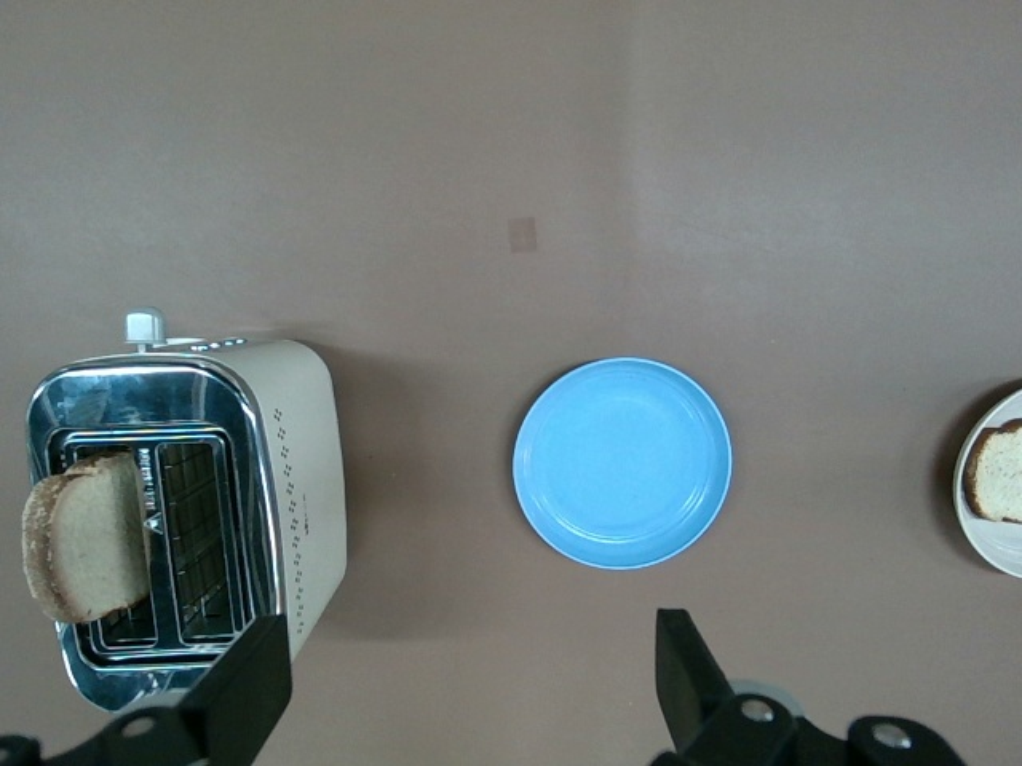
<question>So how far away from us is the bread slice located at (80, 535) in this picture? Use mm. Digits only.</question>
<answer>371</answer>
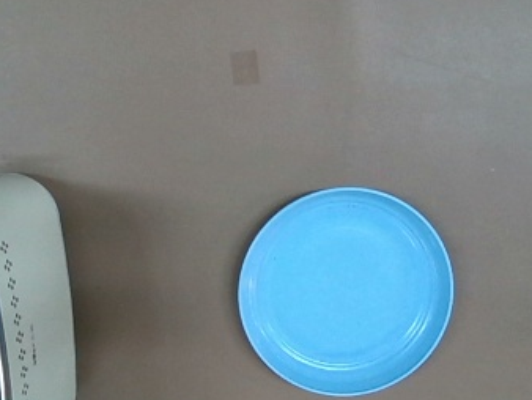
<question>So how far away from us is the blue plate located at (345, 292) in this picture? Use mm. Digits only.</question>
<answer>576</answer>
